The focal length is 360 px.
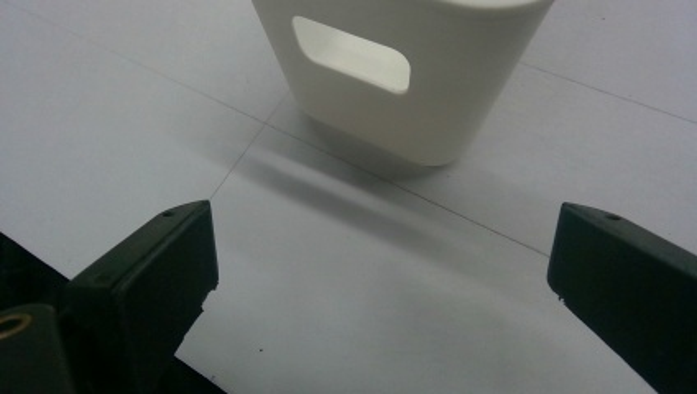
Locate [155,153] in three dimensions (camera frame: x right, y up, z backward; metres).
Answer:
(-0.099, 0.022, -0.183)

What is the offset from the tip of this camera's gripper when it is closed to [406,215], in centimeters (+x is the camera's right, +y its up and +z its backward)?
(1.8, -0.2, -5.0)

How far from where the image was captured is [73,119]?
7.65 inches

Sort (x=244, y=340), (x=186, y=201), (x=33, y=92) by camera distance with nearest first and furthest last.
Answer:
(x=244, y=340) < (x=186, y=201) < (x=33, y=92)

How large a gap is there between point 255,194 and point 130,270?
0.112 m

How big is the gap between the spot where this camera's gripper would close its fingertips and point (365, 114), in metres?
0.050

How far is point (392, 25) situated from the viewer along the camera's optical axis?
0.299 feet

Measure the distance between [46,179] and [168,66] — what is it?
0.086 meters

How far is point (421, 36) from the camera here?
0.294ft

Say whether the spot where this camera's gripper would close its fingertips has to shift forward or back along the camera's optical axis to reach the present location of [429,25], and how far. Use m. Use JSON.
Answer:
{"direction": "back", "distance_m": 0.027}

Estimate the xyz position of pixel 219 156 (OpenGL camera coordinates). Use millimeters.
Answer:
(-65, 20, -180)

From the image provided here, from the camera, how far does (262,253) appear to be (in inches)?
6.32

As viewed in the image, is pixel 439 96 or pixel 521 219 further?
pixel 521 219

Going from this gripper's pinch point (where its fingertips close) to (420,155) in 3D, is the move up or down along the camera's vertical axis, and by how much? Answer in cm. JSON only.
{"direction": "up", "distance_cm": 2.4}

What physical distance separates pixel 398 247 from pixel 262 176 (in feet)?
0.241

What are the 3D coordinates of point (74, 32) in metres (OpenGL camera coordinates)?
(-0.168, 0.101, -0.218)

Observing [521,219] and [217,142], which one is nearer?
[521,219]

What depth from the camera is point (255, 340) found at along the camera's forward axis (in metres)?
0.147

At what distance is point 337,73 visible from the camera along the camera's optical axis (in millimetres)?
126

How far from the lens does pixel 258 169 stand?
0.576 ft

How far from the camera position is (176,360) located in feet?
0.479

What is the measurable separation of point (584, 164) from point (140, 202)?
21.2 cm

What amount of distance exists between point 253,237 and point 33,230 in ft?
0.361

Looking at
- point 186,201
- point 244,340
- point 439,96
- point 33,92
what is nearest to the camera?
point 439,96

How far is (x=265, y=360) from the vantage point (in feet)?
0.473

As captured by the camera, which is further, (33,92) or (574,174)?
(33,92)
